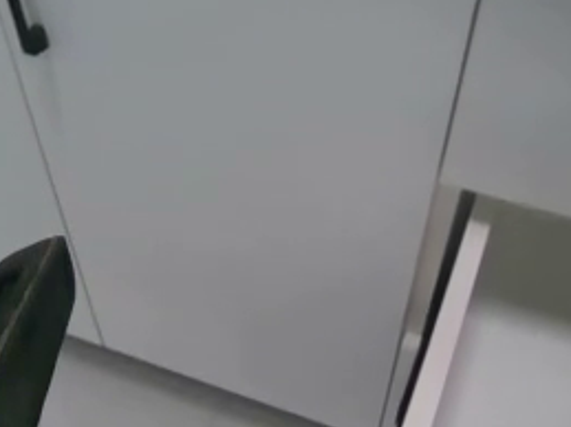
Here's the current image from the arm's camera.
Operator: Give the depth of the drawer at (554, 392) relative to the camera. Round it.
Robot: Approx. 62 cm.
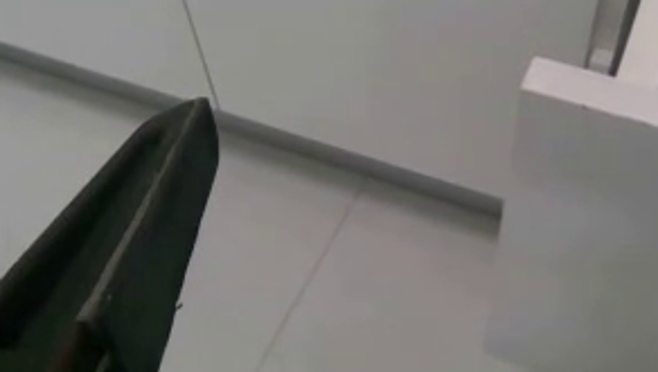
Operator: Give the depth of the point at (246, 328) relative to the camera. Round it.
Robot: Approx. 78 cm.
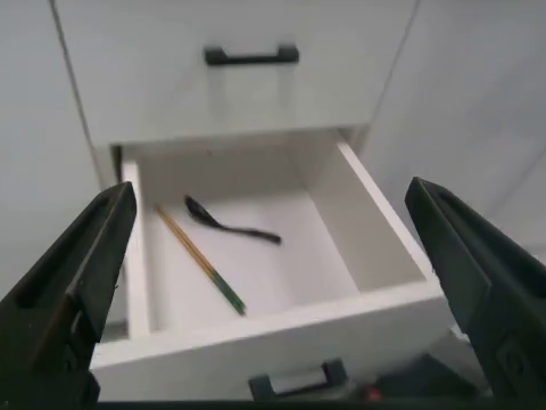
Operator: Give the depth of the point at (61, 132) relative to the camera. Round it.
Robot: Approx. 41 cm.
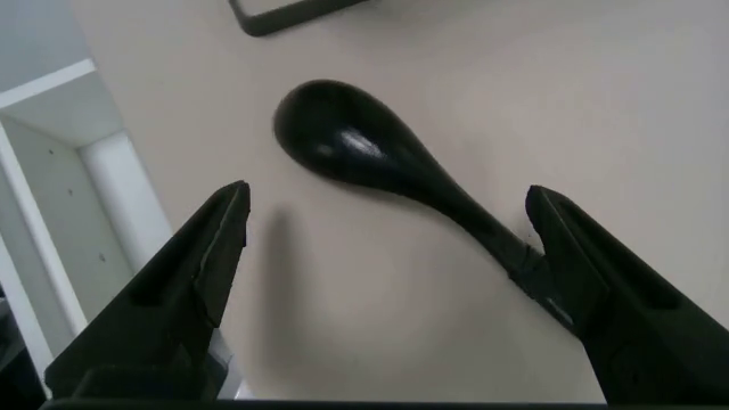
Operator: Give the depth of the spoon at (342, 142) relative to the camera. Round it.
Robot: Approx. 15 cm.
